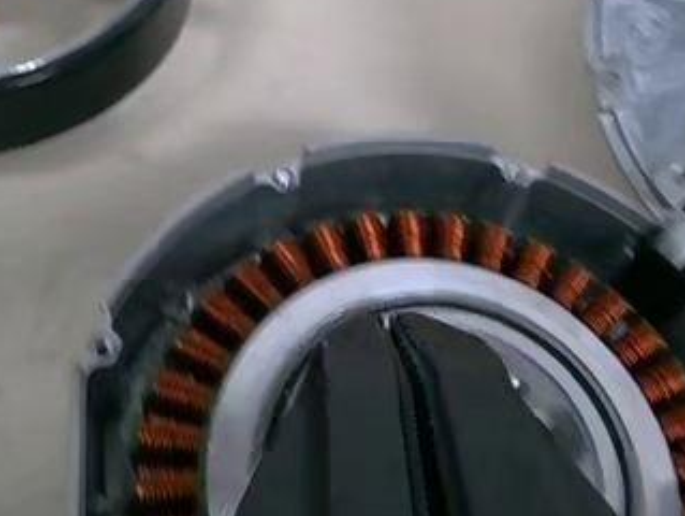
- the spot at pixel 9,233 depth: 13.1 centimetres.
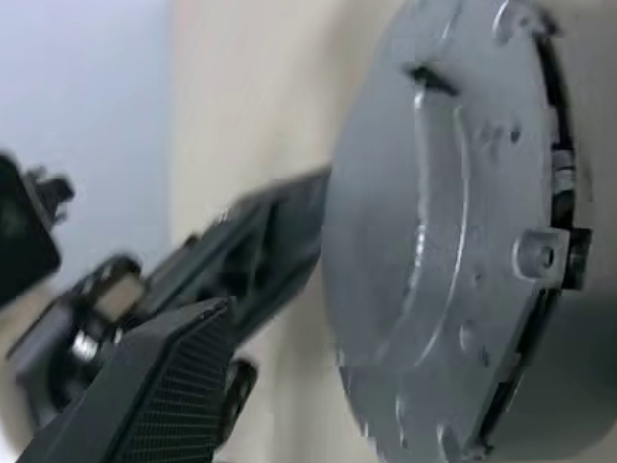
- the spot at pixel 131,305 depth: 15.6 centimetres.
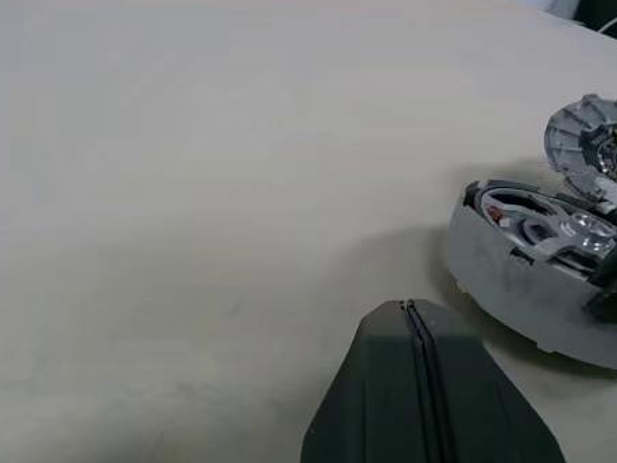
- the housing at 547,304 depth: 15.6 centimetres.
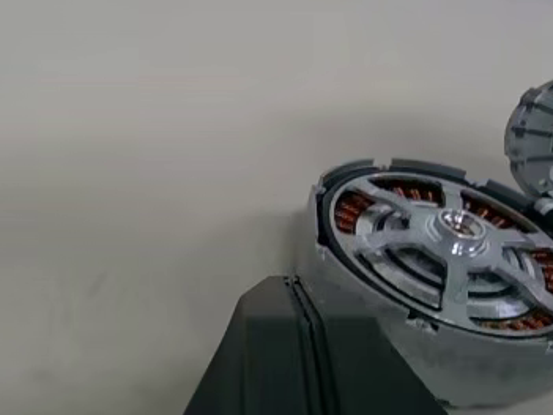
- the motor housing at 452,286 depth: 17.0 centimetres.
